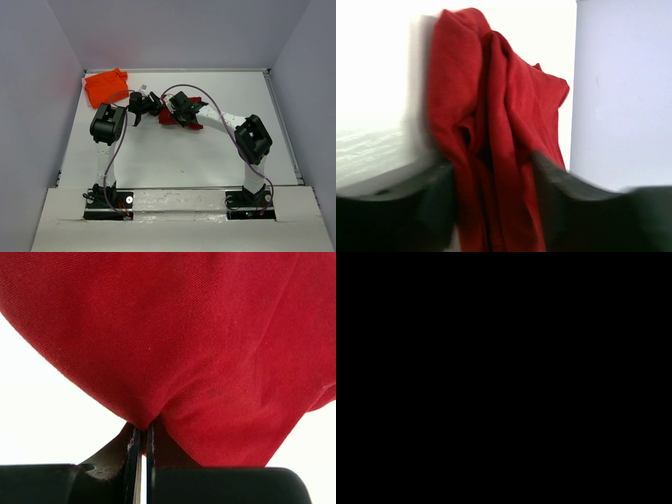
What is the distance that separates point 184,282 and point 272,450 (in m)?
0.169

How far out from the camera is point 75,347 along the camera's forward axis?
0.366 feet

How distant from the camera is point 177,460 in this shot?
0.080 m

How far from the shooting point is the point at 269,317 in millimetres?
170

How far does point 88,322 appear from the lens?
0.371 ft

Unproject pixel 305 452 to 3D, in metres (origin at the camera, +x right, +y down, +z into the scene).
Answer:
(0.146, 0.079, 0.281)

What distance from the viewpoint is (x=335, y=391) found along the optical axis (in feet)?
0.779

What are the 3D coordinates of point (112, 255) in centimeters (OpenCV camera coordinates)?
(-2.4, -5.3, 11.2)

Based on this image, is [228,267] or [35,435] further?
[35,435]

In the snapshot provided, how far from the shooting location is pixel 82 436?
7.91 inches

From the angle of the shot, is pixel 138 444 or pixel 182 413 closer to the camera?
pixel 138 444

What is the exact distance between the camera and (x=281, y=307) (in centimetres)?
18.2

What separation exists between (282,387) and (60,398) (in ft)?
0.552

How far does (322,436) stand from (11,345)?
0.300 m

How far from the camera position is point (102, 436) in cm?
20.6

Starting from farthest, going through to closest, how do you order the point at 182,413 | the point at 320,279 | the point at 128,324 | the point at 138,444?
the point at 320,279, the point at 182,413, the point at 128,324, the point at 138,444

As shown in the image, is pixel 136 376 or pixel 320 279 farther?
pixel 320 279

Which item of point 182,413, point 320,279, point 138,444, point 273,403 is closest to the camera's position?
point 138,444

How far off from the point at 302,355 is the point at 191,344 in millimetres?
114

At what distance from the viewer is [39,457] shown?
0.641 ft

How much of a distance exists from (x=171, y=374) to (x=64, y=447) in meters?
0.120

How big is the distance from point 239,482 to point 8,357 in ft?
0.583

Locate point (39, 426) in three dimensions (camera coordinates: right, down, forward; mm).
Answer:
(-95, 36, 188)
